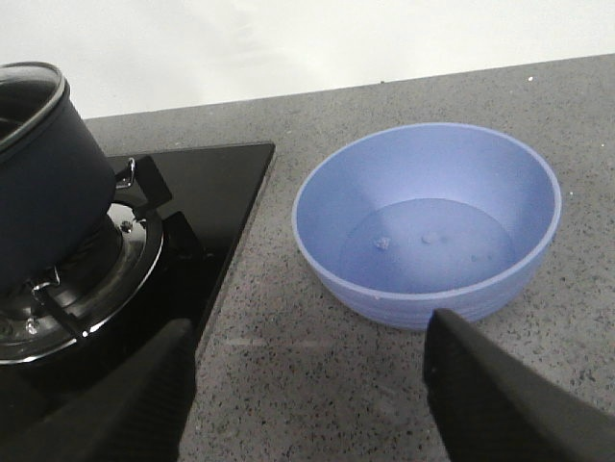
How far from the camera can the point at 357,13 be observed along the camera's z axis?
48.2 cm

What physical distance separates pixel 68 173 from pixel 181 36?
0.923 ft

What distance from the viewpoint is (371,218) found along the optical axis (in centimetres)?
34.2

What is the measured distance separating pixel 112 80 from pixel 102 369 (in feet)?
1.297

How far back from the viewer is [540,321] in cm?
27.7

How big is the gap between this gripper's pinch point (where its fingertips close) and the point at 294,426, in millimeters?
171

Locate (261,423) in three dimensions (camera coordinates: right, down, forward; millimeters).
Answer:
(-28, 116, 272)

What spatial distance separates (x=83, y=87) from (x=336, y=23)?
335 mm

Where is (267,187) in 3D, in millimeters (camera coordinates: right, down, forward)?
(-41, -31, 437)

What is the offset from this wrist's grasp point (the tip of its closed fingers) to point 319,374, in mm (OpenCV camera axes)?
(4, 61, 168)

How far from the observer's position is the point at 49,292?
0.337 m

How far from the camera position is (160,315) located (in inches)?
13.54

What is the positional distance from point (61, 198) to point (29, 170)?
2.8cm

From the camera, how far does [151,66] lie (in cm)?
56.5

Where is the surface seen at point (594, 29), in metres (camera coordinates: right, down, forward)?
(0.271, -0.183, 0.454)

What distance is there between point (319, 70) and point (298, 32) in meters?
0.048

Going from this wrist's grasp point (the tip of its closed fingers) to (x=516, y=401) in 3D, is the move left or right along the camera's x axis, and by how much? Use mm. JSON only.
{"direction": "right", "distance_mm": 31}

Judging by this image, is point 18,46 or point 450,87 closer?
point 450,87

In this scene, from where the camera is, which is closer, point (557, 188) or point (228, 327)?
point (557, 188)

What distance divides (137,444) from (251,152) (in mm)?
412

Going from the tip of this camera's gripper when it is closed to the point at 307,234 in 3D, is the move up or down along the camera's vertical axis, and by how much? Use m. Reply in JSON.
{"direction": "up", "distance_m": 0.023}

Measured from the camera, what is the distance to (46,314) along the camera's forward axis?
34.5cm

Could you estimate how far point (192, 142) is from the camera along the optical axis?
1.731 feet

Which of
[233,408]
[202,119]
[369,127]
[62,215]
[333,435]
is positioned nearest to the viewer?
[333,435]

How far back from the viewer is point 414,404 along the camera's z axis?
259mm

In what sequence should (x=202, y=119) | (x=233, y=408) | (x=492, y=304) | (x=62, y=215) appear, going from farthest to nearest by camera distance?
(x=202, y=119) > (x=62, y=215) > (x=233, y=408) > (x=492, y=304)
